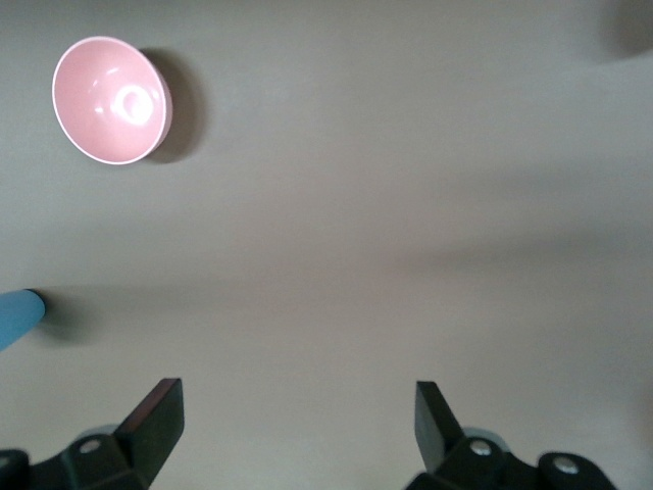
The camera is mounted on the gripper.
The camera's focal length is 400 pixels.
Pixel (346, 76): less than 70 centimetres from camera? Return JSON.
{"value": true}
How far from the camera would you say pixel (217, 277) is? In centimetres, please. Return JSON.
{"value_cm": 54.7}
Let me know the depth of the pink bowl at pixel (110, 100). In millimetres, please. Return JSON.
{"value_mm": 474}
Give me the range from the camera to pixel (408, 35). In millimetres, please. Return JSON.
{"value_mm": 434}
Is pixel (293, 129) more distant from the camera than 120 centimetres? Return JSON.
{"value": false}
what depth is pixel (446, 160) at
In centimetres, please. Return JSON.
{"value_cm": 46.9}
